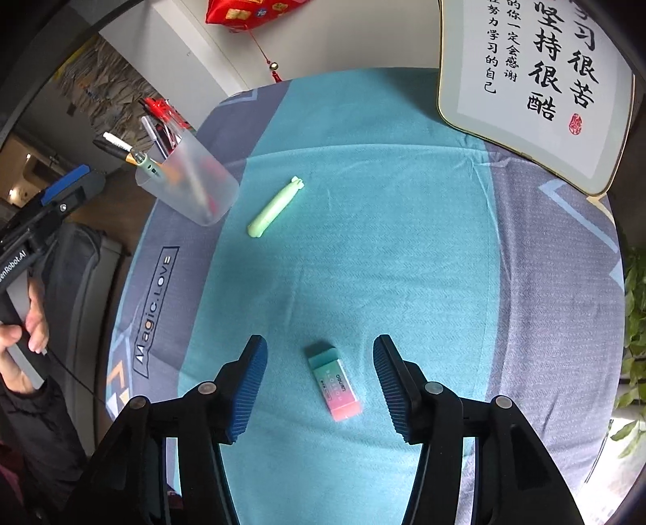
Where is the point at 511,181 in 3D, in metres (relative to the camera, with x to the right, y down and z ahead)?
(0.163, -0.081, 0.156)

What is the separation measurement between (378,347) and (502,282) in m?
0.108

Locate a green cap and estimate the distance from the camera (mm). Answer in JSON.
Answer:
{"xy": [275, 208], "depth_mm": 214}

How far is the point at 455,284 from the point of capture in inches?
6.08

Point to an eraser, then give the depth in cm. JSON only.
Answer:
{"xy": [334, 382], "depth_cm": 15.3}

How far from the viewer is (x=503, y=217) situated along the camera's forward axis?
152mm

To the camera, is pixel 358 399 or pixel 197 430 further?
pixel 358 399

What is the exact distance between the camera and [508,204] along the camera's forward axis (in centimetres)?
15.3

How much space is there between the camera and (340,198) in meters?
0.205

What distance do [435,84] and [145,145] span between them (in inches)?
55.32

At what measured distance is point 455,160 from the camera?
0.177m

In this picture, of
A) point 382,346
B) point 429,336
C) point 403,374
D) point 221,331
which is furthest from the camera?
point 221,331

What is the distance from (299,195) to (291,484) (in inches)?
9.78

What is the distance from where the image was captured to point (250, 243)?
223mm

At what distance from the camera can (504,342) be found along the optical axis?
130 millimetres

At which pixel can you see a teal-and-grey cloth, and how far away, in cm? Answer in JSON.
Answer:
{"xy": [363, 263], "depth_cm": 18.2}

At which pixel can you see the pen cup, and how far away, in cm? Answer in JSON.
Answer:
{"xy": [202, 190], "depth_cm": 21.0}

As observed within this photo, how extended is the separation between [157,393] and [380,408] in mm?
235

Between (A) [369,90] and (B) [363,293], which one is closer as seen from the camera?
(B) [363,293]

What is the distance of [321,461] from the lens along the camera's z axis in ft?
0.472

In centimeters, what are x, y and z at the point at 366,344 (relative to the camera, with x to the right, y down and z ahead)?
(3.1, 4.7, 16.3)
